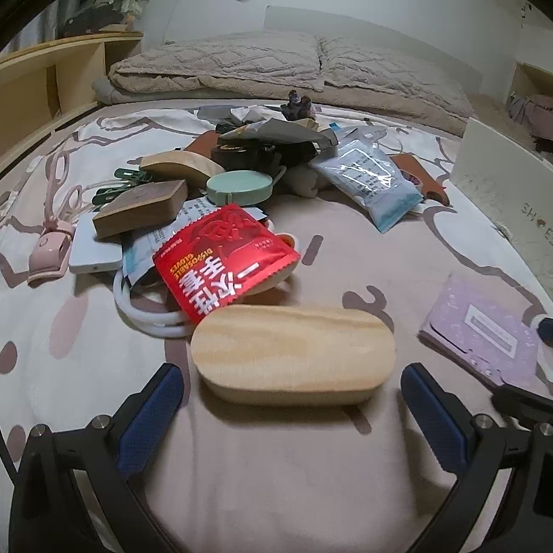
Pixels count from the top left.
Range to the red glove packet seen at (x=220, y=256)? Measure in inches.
Roughly 5.1 in.
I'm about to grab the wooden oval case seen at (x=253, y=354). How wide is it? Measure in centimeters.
Roughly 4.1 cm.
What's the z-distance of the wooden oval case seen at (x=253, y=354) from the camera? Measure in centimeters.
Roughly 9.8 cm.
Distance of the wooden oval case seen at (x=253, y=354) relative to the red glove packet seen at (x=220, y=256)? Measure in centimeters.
Roughly 5.7 cm.
